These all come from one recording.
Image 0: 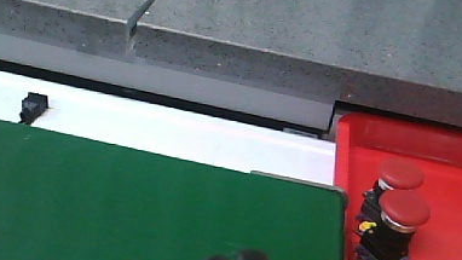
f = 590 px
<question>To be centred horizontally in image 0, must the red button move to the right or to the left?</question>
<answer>left</answer>
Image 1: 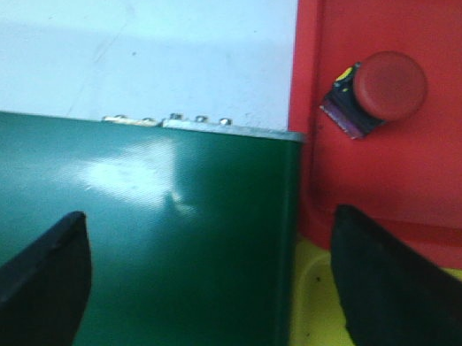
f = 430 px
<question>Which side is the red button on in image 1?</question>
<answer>right</answer>
